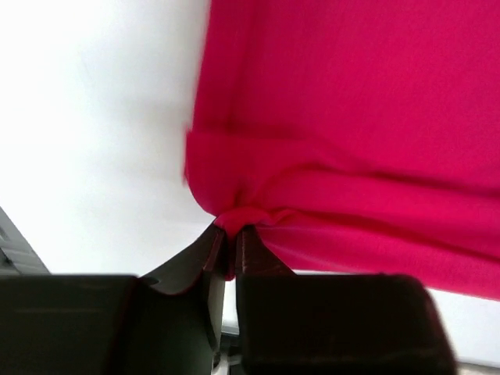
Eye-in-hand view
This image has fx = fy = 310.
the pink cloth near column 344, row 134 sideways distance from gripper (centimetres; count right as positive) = +5.2
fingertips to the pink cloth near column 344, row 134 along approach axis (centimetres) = 3.0
